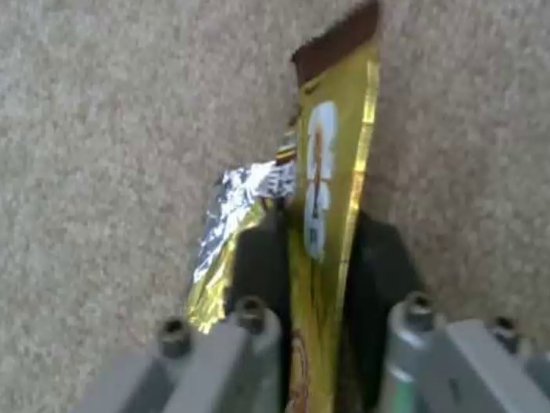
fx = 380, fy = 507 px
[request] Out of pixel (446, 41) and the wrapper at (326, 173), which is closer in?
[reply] the wrapper at (326, 173)
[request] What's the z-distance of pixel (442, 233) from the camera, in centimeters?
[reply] 11.7 centimeters
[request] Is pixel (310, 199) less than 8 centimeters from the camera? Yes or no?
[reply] no
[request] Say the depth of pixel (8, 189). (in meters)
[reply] 0.172 meters
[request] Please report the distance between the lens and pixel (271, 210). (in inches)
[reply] 4.8 inches
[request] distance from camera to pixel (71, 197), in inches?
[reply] 6.3 inches
